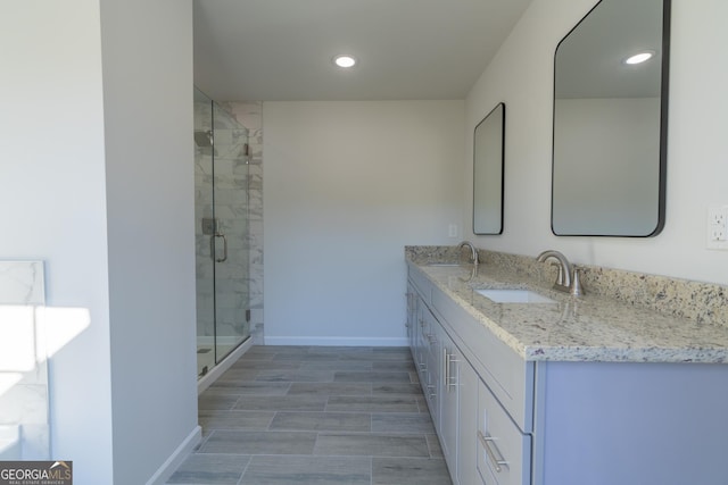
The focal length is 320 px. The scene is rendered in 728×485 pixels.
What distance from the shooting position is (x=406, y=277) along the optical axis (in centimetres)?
324

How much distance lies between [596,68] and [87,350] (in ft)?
7.34

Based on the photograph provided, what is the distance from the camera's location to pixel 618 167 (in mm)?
1197

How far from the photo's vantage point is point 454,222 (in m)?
3.24

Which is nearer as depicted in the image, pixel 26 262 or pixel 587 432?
pixel 587 432

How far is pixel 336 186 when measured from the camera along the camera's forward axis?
3248 mm

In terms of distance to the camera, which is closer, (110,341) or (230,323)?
(110,341)

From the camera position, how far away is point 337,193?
325cm

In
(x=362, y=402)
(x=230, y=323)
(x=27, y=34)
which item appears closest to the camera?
(x=27, y=34)

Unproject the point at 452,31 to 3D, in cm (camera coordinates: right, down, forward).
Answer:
(57, -136, 207)

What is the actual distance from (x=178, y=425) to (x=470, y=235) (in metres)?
2.59

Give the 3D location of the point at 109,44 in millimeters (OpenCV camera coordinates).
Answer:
(-907, -706, 1150)

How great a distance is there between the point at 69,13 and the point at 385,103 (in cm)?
250

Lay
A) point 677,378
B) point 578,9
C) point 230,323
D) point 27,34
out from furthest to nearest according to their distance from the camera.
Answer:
point 230,323
point 578,9
point 27,34
point 677,378

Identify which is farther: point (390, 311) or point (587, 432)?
point (390, 311)

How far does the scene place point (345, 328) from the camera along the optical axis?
3297 mm

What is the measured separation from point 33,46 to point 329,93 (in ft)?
7.27

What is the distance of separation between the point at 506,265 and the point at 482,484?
56.1 inches

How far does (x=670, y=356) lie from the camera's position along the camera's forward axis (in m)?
0.67

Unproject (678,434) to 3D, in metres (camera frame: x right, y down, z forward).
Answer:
(0.68, 0.42, 0.70)

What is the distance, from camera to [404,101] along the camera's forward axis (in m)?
3.21

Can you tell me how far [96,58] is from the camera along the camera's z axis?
1.12 metres

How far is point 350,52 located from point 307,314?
2.37 meters
